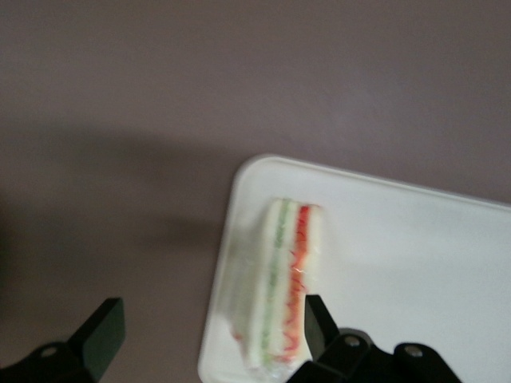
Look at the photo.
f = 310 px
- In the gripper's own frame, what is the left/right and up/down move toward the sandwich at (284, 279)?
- 37 millimetres right, then 41 millimetres down.
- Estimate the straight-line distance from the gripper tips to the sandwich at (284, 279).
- Approximately 120 millimetres.
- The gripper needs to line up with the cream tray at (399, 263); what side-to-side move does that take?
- 163 millimetres right.
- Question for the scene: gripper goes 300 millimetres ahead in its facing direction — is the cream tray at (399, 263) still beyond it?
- No.
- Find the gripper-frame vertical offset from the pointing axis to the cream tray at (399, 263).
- 46 millimetres down.
